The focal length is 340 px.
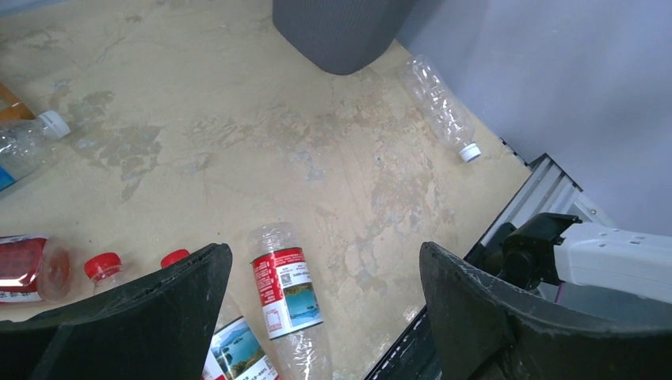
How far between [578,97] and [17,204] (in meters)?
0.82

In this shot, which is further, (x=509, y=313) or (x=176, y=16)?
(x=176, y=16)

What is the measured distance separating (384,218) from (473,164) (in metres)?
0.22

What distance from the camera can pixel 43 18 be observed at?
1.634 feet

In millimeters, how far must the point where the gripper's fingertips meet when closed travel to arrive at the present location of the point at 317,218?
342

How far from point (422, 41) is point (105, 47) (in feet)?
1.90

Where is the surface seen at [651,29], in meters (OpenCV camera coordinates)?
(0.430, -0.227, 0.469)

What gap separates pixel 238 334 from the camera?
0.35 meters

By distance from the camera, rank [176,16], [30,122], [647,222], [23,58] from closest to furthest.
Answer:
[30,122] < [23,58] < [176,16] < [647,222]

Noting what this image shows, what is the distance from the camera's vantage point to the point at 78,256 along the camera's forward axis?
0.39 m

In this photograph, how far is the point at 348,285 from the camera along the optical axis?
0.46 metres

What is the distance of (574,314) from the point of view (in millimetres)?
74

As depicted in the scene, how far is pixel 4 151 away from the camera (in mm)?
364

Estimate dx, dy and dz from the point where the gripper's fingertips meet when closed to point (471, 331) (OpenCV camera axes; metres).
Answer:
(0.043, 0.013, -0.056)

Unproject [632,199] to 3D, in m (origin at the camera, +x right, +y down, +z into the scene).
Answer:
(0.525, 0.010, 0.607)

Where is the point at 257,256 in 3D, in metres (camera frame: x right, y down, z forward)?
(-0.095, 0.073, 0.393)

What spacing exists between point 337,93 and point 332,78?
0.109ft

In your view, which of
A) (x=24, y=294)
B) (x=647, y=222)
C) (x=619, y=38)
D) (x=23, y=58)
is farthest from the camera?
(x=647, y=222)

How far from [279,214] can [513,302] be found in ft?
1.36

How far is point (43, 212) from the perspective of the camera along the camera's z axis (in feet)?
1.30

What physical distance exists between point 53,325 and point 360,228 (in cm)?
44.9

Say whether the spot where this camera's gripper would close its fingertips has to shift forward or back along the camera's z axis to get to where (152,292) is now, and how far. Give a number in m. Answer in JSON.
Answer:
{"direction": "back", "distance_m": 0.061}

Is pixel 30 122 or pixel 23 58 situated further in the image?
pixel 23 58

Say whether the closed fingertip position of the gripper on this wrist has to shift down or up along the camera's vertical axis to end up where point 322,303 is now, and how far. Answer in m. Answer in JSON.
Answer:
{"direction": "down", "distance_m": 0.119}

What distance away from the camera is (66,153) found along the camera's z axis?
0.43 m

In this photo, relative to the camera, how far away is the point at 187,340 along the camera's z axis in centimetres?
10.5

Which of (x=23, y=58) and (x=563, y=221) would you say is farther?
(x=23, y=58)
